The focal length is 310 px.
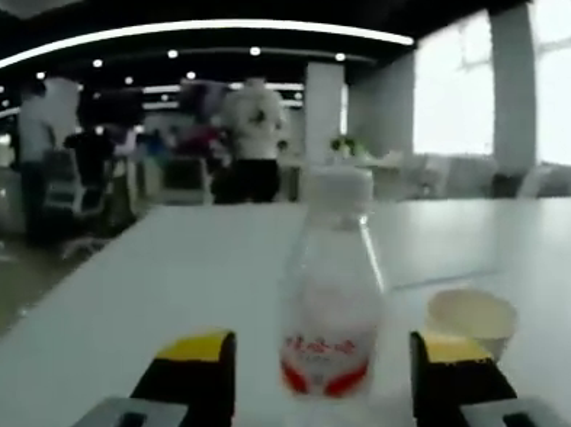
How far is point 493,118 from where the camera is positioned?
104.74 inches

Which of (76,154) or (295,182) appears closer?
(76,154)

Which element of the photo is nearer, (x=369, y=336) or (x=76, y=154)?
(x=369, y=336)

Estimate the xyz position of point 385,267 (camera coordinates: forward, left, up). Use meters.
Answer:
(0.468, -0.158, -0.088)

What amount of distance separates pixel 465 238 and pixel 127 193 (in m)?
3.360

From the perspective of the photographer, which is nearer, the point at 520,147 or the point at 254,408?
the point at 254,408

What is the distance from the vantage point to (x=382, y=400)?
20.0 centimetres

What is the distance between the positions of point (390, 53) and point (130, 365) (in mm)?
5856

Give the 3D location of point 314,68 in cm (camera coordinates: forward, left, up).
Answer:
(539.9, -50.3, 274.2)

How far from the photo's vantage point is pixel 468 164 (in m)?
2.245

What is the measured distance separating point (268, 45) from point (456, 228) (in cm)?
490.8

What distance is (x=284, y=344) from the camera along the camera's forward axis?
142 millimetres

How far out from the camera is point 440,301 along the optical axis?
20.6cm

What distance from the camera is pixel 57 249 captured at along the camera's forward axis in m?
2.215

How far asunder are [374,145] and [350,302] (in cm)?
601.9

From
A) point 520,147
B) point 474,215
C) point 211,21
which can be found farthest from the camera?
point 211,21

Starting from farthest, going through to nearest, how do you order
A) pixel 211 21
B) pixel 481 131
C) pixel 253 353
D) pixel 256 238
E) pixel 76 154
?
pixel 211 21 → pixel 481 131 → pixel 76 154 → pixel 256 238 → pixel 253 353

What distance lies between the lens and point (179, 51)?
14.285 ft

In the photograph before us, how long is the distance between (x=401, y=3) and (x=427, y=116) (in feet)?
5.515

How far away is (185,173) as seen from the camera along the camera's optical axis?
236.1 cm

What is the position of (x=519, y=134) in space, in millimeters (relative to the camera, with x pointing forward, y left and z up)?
(2294, -2251, 768)

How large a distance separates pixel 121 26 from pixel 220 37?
1.711 metres

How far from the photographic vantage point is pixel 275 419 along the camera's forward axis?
189 mm
